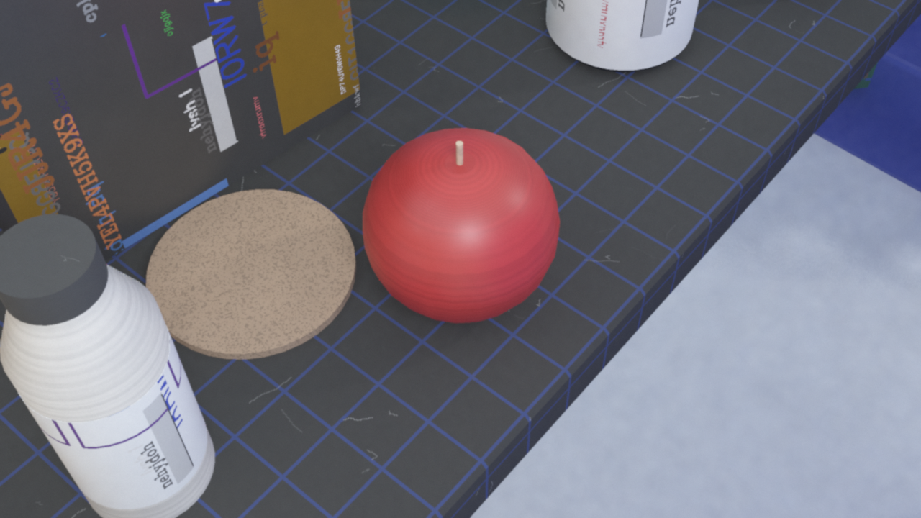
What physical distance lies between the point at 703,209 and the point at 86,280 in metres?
0.28

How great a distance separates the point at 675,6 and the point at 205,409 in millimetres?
278

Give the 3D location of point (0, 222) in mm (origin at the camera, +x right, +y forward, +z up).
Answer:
(-197, 459, 16)

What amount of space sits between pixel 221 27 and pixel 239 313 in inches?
4.50

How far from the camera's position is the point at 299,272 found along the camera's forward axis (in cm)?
44.8

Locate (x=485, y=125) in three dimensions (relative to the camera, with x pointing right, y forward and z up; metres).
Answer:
(0.012, 0.506, 0.063)

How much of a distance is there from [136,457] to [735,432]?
116.5 centimetres

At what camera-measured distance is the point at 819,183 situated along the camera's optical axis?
1672mm

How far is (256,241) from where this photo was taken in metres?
0.46

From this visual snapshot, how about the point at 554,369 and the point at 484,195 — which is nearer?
the point at 484,195

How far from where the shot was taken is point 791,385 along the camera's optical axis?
56.93 inches

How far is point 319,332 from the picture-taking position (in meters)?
0.43

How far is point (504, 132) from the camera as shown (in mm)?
503

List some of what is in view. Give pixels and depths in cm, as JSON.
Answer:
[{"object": "bottle", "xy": [100, 373], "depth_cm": 31.3}]

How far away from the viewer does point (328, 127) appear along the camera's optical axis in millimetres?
507

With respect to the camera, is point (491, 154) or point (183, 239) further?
point (183, 239)

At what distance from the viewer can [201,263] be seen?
0.45 m

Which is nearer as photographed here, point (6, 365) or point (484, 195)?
point (6, 365)
